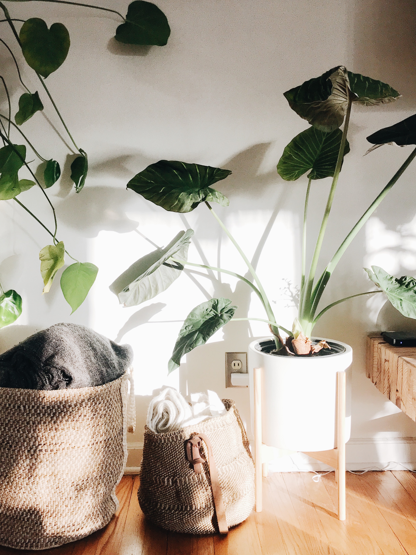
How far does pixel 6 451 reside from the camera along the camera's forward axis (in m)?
1.27

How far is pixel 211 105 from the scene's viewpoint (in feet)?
5.13

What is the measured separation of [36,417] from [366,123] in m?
1.36

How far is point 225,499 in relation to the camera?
1.32 m

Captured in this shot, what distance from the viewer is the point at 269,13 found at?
1.54m

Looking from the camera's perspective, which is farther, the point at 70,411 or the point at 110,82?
the point at 110,82

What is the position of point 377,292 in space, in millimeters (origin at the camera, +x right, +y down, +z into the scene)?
(496, 41, 1413)

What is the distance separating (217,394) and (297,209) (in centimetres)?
68

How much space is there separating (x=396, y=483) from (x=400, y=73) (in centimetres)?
135

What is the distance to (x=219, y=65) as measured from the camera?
1.55 m

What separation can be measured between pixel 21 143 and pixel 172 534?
128 cm

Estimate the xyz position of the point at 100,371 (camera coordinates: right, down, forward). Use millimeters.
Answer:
(-311, 269, 1373)

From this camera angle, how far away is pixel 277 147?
1.58 m

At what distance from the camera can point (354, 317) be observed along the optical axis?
65.2 inches

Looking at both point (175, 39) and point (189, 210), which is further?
point (175, 39)

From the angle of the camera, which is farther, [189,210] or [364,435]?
[364,435]

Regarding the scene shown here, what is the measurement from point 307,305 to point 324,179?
476 millimetres

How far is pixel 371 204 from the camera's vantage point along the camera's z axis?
5.05 ft

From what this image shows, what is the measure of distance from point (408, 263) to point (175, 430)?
0.96 m

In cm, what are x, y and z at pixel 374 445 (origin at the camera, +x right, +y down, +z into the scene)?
(57, 57, 169)

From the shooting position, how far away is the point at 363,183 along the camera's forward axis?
1.60 m
